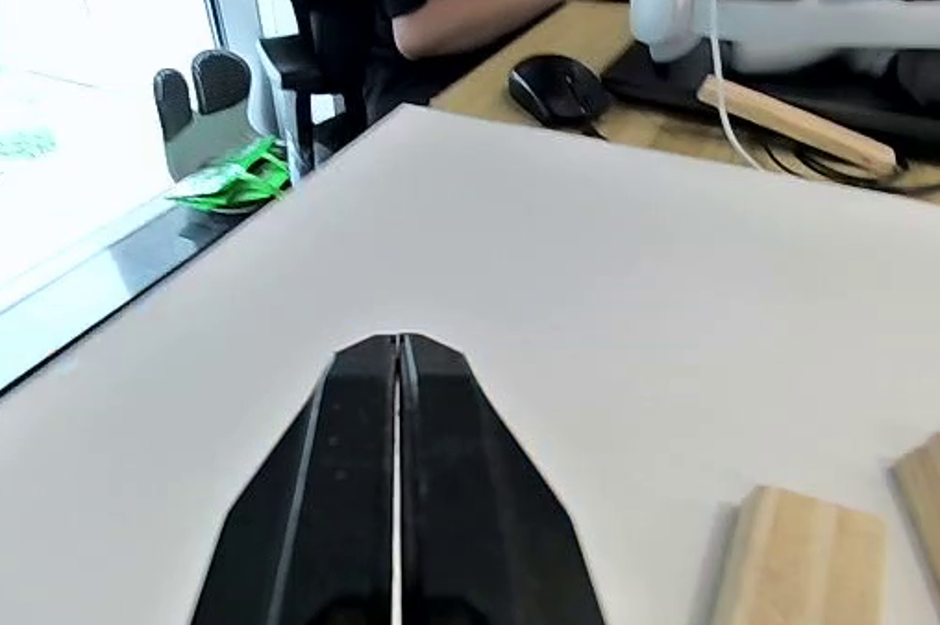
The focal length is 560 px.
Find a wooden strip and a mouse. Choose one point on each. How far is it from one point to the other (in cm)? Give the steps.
Wooden strip: at (792, 126), depth ≈ 38.6 cm
Mouse: at (561, 89), depth ≈ 44.9 cm
Offset in the image plane ≈ 15.0 cm
Depth offset = 44.9 - 38.6 = 6.3 cm
Straight-line distance = sqrt(offset in the image plane^2 + depth offset^2) = sqrt(15.0^2 + 6.3^2) = 16.3 cm
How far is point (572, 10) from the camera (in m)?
0.705
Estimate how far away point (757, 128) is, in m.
0.415
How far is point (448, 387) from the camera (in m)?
0.076
